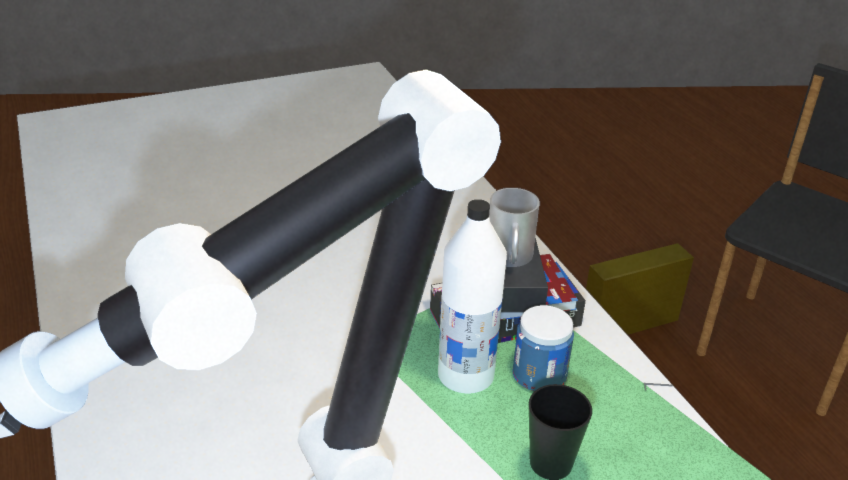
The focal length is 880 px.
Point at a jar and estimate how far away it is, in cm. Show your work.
Position in the image: (543, 347)
Endpoints: (515, 345), (570, 351)
Size in pixels = √((570 − 515)² + (351 − 345)²) = 55 px
Actual size ≈ 8.0 cm
Distance from the camera = focal length × actual size ÷ size in pixels = 880 × 8.0 ÷ 55 = 128.0 cm
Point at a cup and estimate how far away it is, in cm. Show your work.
Position in the image: (552, 442)
Endpoints: (529, 432), (585, 432)
Size in pixels = 585 − 529 = 56 px
Actual size ≈ 7.3 cm
Distance from the camera = focal length × actual size ÷ size in pixels = 880 × 7.3 ÷ 56 = 114.7 cm
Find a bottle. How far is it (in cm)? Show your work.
Position in the image: (471, 303)
Endpoints: (442, 293), (501, 298)
Size in pixels = √((501 − 442)² + (298 − 293)²) = 59 px
Actual size ≈ 8.5 cm
Distance from the camera = focal length × actual size ÷ size in pixels = 880 × 8.5 ÷ 59 = 126.8 cm
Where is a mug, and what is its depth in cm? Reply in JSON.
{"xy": [515, 224], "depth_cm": 132.8}
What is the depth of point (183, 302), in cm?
70.1
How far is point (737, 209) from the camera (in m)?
3.463
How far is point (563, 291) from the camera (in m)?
1.419
